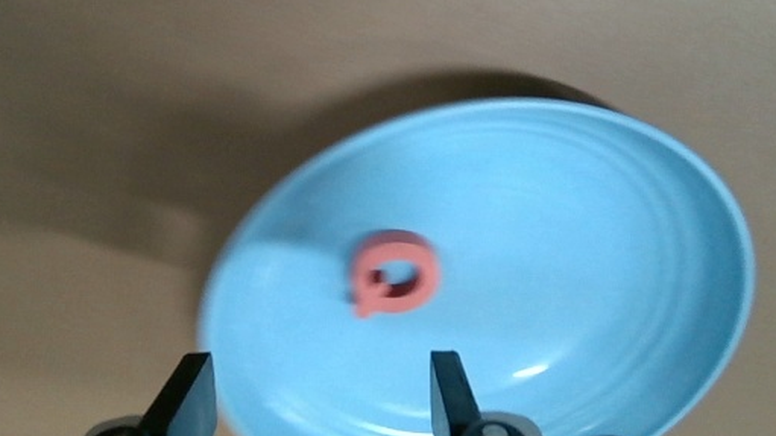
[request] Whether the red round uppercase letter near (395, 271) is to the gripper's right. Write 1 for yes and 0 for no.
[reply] 1
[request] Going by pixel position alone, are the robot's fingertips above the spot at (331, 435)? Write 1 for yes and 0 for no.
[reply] 1.
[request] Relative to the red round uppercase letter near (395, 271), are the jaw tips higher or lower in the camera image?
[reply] In the camera image, the jaw tips appear lower than the red round uppercase letter near (395, 271).
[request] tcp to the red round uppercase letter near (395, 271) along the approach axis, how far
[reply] I'd say 4.9 cm.
